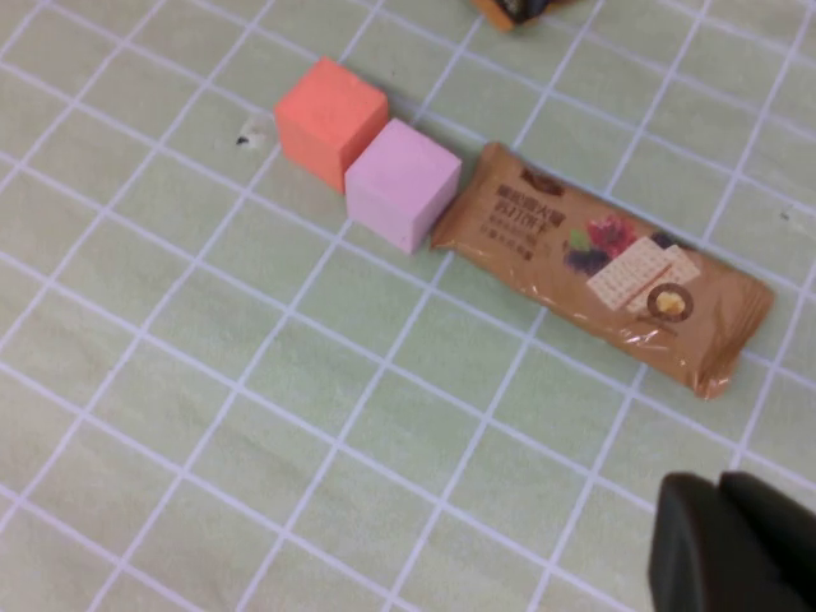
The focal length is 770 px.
How wide is the brown biscuit packet at <664, 302>, so I know how far to open the claw?
2.2 inches
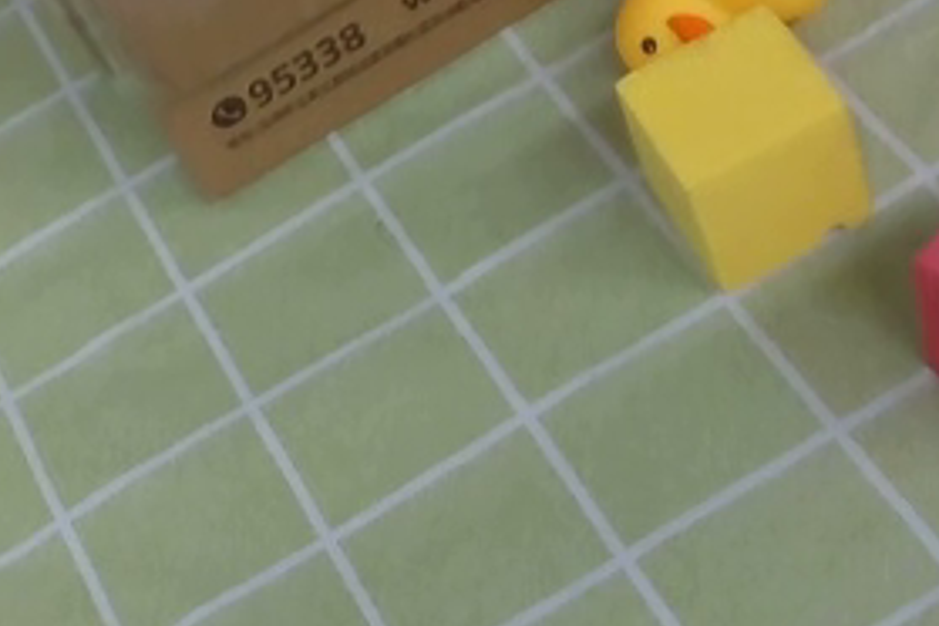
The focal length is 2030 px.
How wide is the yellow block at <742, 126>, so I know how far to open the claw?
1.6 inches
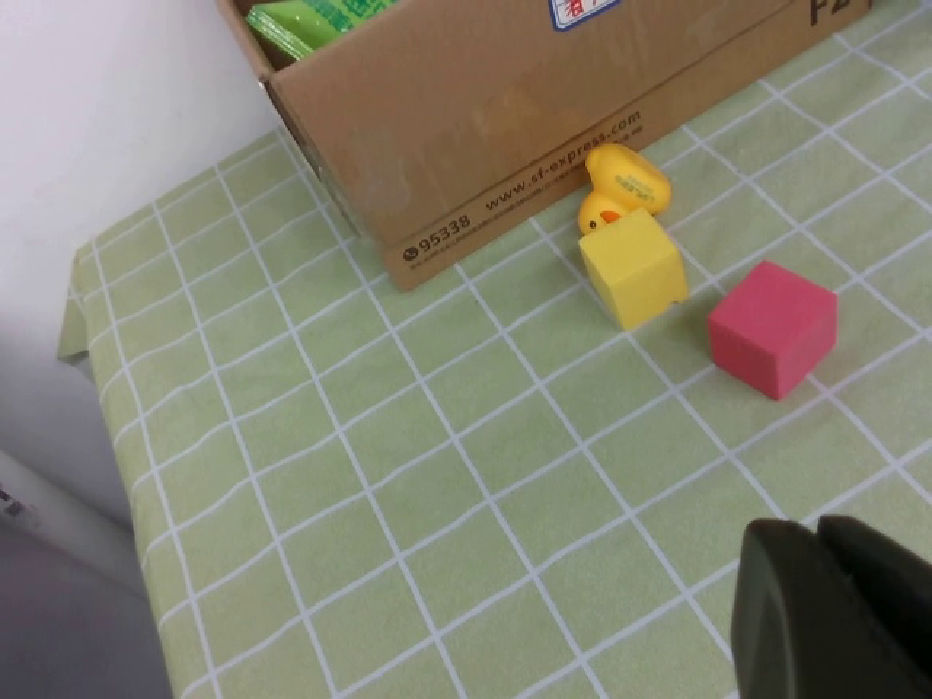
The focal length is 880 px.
How wide is the red block at <775, 326>, so I know how far to open the claw?
2.0 inches
